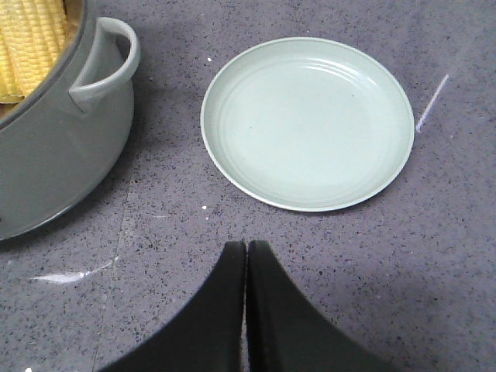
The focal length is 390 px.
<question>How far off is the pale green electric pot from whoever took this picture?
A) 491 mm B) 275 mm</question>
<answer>B)</answer>
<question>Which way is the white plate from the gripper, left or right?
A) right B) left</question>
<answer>A)</answer>
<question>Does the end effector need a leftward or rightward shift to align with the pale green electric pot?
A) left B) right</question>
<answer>A)</answer>
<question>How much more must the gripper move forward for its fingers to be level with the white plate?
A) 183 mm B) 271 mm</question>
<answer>B)</answer>
